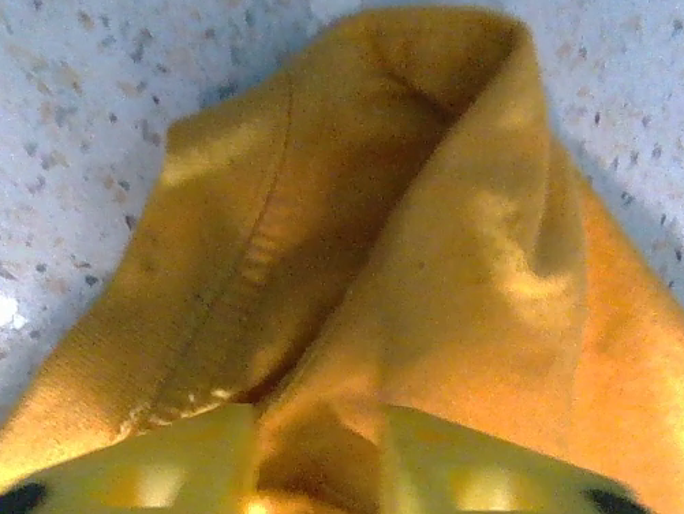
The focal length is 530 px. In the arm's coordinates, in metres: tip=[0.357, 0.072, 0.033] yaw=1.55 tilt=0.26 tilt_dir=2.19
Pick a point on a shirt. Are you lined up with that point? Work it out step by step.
Shirt: at (418, 224)
Where the gripper would land: (305, 399)
Offset right in the picture ≈ 0.021 m
Offset up in the picture ≈ 0.033 m
Picture right, in the arm's axes = (cos(yaw), sin(yaw)) = (cos(1.55), sin(1.55)) = (0.021, 1.000)
Picture up, in the arm's axes = (-sin(yaw), cos(yaw)) = (-1.000, 0.021)
Move = offset right × picture right + offset up × picture up = 0.021 × (0.021, 1.000) + 0.033 × (-1.000, 0.021) = (-0.033, 0.022) m
Target = tip + move = (0.357, 0.072) + (-0.033, 0.022) = (0.324, 0.094) m
Length of the move = √((-0.033)² + 0.022²) = 0.040 m
Lined up (within 0.02 m)? 0.040 ≥ 0.02, so no
